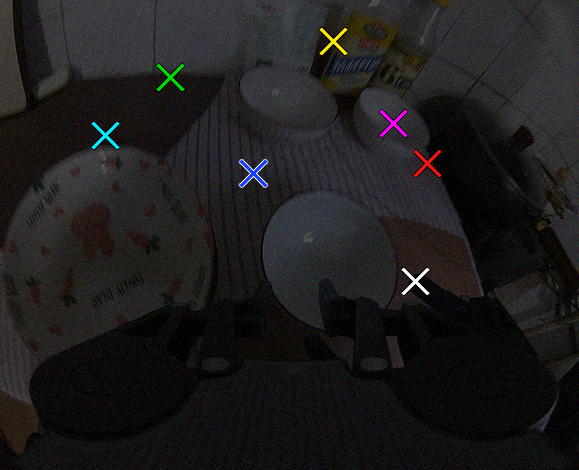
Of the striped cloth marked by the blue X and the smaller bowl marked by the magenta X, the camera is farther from the smaller bowl.
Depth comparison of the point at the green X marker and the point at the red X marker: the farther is the point at the red X marker.
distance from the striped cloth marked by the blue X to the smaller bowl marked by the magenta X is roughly 0.24 metres
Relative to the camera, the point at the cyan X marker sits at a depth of 0.26 metres.
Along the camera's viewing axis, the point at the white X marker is 0.19 metres out.
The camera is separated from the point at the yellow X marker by 0.32 metres.
